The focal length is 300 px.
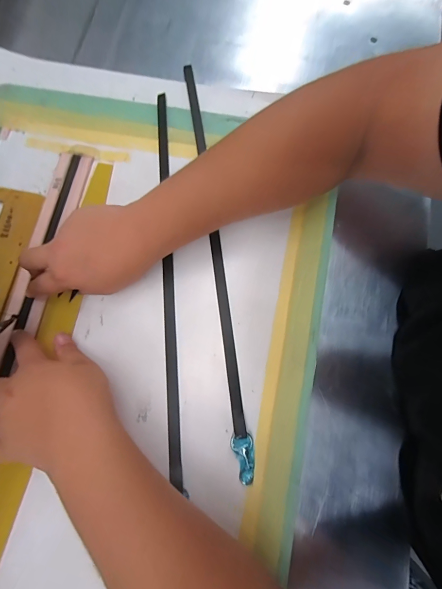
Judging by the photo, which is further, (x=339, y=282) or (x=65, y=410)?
(x=339, y=282)

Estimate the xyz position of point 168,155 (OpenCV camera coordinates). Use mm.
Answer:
(-67, -178, 391)

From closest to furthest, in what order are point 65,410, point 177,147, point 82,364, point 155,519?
point 155,519 → point 65,410 → point 82,364 → point 177,147

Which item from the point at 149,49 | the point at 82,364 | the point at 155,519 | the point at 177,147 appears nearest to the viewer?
the point at 155,519

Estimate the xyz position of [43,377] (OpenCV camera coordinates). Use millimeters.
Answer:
(-157, 74, 270)

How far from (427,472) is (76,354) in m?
0.339

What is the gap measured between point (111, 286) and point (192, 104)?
27.1 centimetres

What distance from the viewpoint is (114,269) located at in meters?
0.305

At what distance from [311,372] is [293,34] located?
0.466 meters

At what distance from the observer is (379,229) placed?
0.432m

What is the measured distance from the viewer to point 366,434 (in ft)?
1.046

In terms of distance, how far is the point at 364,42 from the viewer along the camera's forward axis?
42.7 cm

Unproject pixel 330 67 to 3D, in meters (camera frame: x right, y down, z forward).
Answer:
(0.155, -0.323, 0.433)

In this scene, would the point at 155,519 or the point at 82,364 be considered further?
the point at 82,364

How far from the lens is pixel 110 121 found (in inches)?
15.97

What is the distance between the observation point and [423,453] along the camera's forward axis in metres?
0.259

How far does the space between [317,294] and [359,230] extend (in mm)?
156

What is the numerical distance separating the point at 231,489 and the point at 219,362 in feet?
0.412

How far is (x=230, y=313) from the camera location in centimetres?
35.1

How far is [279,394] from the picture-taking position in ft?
1.137

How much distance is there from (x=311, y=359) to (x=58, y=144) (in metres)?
0.417

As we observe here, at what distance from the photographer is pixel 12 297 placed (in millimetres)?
349

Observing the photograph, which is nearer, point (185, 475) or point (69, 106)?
point (185, 475)
